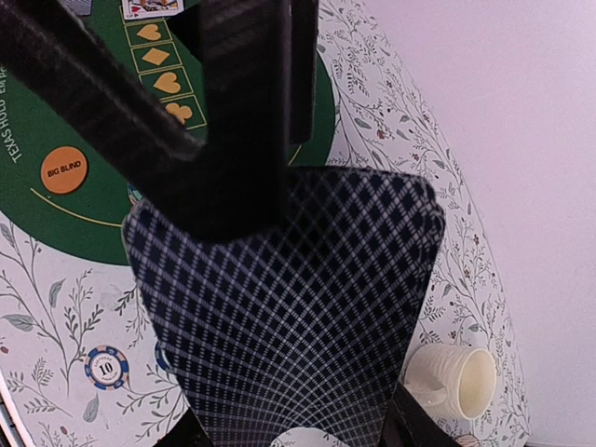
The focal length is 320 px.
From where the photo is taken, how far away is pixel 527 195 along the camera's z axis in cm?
43.3

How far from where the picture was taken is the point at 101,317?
23.0 cm

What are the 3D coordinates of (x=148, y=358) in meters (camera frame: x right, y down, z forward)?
(-0.132, 0.120, 0.239)

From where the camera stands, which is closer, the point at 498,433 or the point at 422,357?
the point at 422,357

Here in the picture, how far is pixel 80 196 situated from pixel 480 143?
581 mm

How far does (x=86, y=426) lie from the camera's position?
19.2cm

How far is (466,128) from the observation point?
49.6 cm

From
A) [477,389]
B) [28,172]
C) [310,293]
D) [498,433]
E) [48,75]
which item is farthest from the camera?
[498,433]

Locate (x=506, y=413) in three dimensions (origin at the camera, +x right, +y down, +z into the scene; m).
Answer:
(0.391, 0.363, 0.437)

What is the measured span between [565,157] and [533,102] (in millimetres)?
100

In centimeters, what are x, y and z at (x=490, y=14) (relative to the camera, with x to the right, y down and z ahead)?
(31.5, -34.3, 38.1)

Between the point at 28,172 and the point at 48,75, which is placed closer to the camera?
the point at 48,75

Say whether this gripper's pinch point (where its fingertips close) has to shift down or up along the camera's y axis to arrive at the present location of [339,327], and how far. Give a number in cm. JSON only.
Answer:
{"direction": "up", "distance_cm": 2.9}

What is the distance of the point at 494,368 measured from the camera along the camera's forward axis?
1.042ft

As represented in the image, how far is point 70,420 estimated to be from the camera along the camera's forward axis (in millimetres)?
187

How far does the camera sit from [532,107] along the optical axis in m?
0.386

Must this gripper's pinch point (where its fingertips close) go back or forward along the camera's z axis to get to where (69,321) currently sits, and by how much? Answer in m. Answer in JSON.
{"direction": "forward", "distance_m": 0.121}

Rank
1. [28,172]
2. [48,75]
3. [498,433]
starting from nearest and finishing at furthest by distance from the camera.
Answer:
[48,75] → [28,172] → [498,433]

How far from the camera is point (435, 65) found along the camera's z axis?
0.502 metres

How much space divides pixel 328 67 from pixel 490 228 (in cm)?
39.8

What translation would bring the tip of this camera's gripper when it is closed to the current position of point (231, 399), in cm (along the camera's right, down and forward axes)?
(-1.7, -1.1, -2.9)

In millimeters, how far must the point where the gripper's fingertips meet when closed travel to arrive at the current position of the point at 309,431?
252

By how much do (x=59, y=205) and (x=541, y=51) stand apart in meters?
0.649

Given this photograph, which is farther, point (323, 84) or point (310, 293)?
point (323, 84)

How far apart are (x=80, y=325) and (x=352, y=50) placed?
544 millimetres

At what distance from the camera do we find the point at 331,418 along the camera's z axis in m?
0.082

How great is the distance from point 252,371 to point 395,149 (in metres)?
0.445
